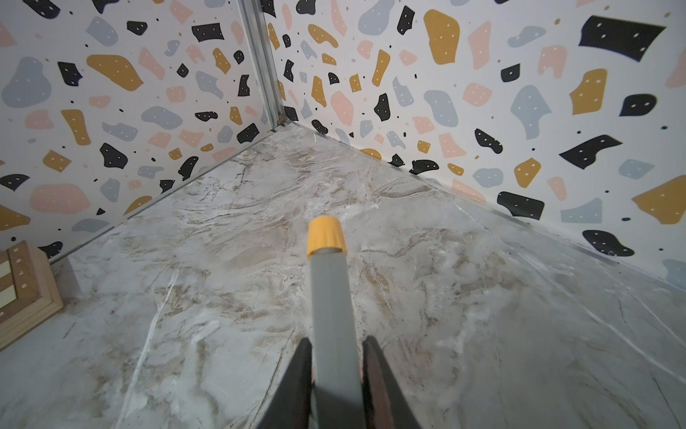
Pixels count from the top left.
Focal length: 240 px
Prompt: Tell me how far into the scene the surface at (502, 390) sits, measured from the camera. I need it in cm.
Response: It's 21.2 centimetres away.

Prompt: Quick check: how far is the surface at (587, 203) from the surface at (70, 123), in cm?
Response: About 71.7 centimetres.

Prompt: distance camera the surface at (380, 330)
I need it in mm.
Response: About 251 millimetres from the camera.

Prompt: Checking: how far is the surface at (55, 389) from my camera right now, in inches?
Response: Close to 9.2 inches.

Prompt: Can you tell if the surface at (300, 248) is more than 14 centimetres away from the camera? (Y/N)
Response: Y

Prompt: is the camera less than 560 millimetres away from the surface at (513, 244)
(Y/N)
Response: Y

